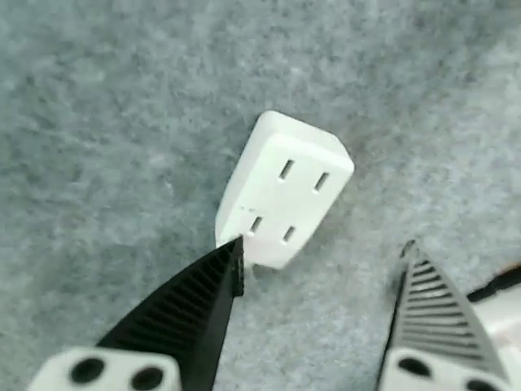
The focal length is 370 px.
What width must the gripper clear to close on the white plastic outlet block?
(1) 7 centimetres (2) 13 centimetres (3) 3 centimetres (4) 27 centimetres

3

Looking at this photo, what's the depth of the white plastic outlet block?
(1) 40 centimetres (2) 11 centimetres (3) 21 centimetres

2

